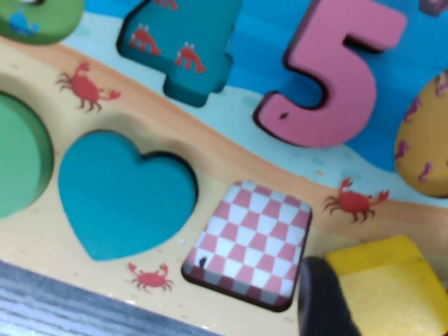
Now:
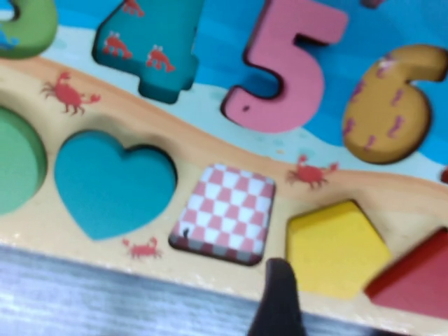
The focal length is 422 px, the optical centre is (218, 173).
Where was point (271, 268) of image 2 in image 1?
on the gripper
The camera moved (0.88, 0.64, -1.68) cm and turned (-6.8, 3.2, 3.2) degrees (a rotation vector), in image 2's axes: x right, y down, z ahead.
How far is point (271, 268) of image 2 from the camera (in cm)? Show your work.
Match in image 1: it moves with the camera, so can't triangulate
Estimated depth ≈ 10.4 cm
